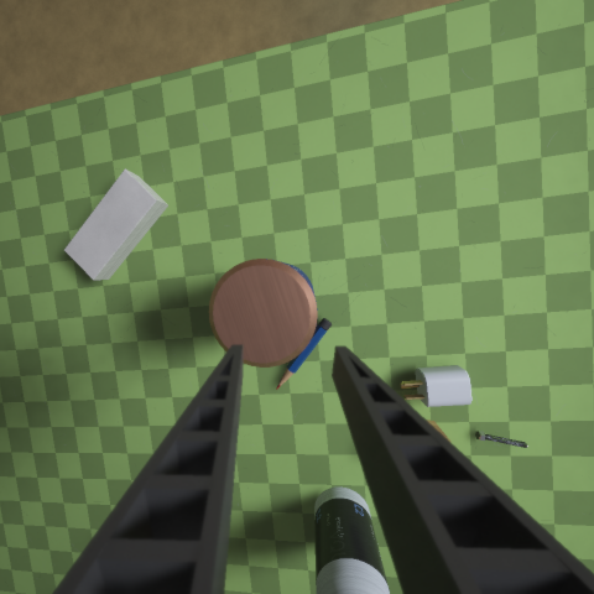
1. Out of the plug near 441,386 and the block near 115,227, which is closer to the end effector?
The plug
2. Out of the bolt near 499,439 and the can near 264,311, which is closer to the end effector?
The can
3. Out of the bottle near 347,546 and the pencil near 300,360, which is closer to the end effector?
The pencil
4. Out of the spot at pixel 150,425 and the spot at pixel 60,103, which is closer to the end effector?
The spot at pixel 150,425
